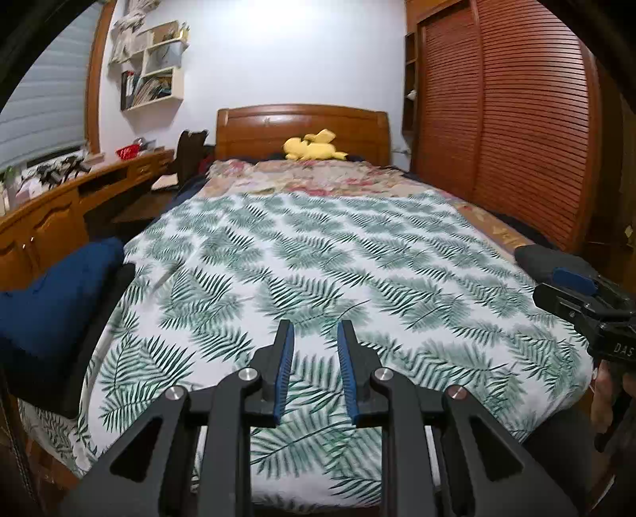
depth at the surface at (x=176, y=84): 1.33 metres
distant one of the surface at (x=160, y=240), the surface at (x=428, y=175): the surface at (x=428, y=175)
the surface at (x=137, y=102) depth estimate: 1.27 metres
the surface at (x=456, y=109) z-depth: 1.08 metres
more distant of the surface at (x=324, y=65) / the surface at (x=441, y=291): the surface at (x=324, y=65)
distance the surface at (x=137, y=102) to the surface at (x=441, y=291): 2.38 metres
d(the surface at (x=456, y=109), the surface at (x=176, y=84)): 2.06 metres
